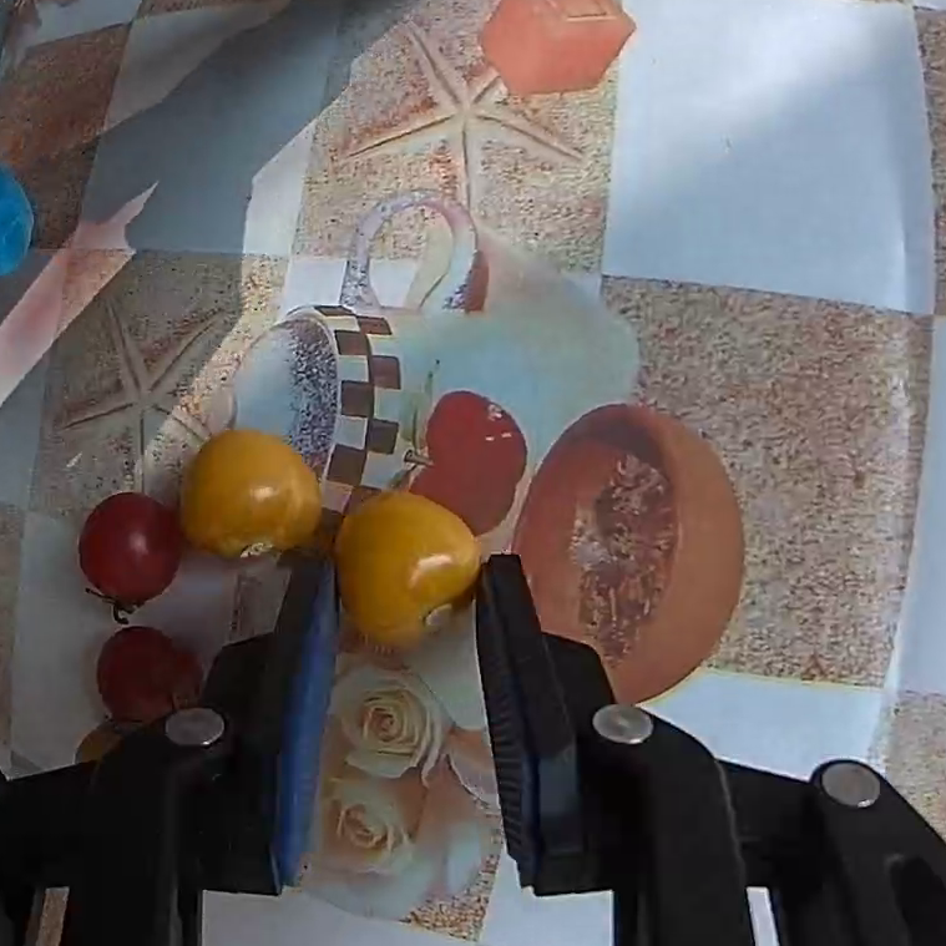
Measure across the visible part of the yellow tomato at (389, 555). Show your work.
True span ≈ 2.2 cm
Endpoints: (351, 511), (440, 614)
Span in pixels = √((440 - 351)² + (614 - 511)²) = 136 px
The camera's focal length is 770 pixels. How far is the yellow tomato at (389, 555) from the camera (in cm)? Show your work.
Distance = focal length · true span / span in pixels = 770 · 2.2 / 136 = 12.5 cm
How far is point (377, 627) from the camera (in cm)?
11.8
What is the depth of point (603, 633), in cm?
12.5
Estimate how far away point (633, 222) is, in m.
0.133
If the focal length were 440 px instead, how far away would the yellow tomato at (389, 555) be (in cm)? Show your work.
Distance = focal length · true span / span in pixels = 440 · 2.2 / 136 = 7.1 cm
